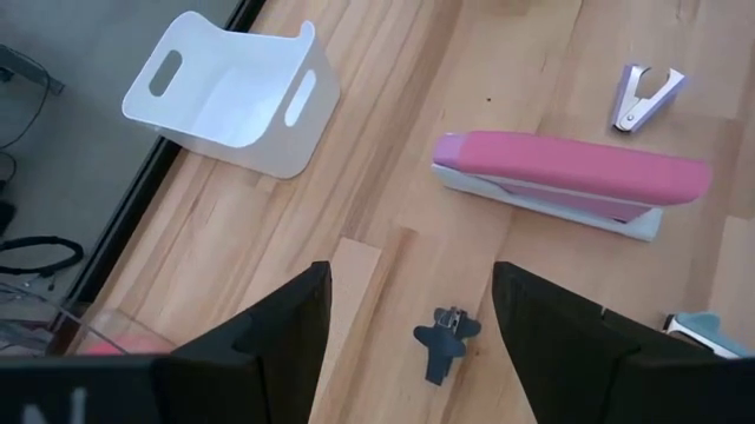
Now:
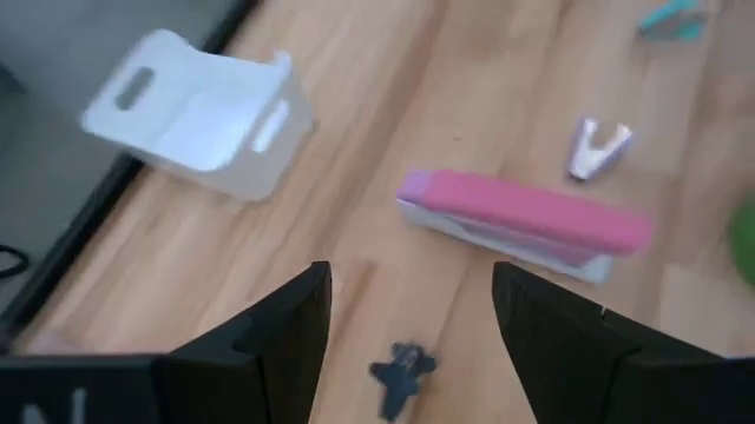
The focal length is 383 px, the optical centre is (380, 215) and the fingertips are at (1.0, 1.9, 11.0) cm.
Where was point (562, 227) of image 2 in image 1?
[610, 180]
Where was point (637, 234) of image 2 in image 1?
[692, 185]
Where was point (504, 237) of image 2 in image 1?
[544, 196]
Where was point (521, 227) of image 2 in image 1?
[562, 185]
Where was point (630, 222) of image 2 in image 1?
[687, 168]
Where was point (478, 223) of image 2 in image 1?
[516, 183]
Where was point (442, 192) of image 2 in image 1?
[477, 155]
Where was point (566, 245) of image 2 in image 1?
[613, 200]
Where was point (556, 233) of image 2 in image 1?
[601, 189]
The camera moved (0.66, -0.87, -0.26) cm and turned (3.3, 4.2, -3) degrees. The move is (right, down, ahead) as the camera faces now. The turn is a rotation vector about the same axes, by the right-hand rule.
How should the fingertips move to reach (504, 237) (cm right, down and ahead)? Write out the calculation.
Same point in image 1: (544, 196)
Lens distortion: small
With the camera's turn undone = (544, 196) rotated by (-3.3, -4.2, 3) degrees = (512, 226)
Disparity in y = 226 - 237 = -11 px
Pixels from centre = 226 - 215 = 11 px
Depth = (focal length * move down - pixels from centre * move ahead) / disparity = (383 * (-0.87) - 11 * (-0.26)) / (-11) = (-333.21 - (-2.86)) / (-11) = -330.35 / (-11) = 30.0 cm
Right of the camera = (x - centre x) * depth / focal length = (504 - 380) * 30.0 / 383 = 9.7 cm
Down from the camera = (y - centre y) * depth / focal length = (237 - 215) * 30.0 / 383 = 1.7 cm
From the fingertips = (right, down, depth) - fingertips = (9.7, 1.7, 30.0) - (1.0, 1.9, 11.0) = (8.7, -0.2, 19.0) cm
Would the fingertips close on that exact spot? no
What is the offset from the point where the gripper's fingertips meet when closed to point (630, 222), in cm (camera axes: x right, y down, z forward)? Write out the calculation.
Same point in image 1: (687, 168)
Lens distortion: small
With the camera's turn undone = (687, 168) rotated by (-3.3, -4.2, 3) degrees = (644, 207)
Disparity in y = 207 - 222 = -15 px
Pixels from centre = 207 - 215 = -8 px
Depth = (focal length * move down - pixels from centre * move ahead) / disparity = (383 * (-0.87) - (-8) * (-0.26)) / (-15) = (-333.21 - 2.08) / (-15) = -335.29 / (-15) = 22.4 cm
Right of the camera = (x - centre x) * depth / focal length = (630 - 380) * 22.4 / 383 = 14.6 cm
Down from the camera = (y - centre y) * depth / focal length = (222 - 215) * 22.4 / 383 = 0.4 cm
From the fingertips = (right, down, depth) - fingertips = (14.6, 0.4, 22.4) - (1.0, 1.9, 11.0) = (13.6, -1.5, 11.4) cm
Would the fingertips close on that exact spot? no
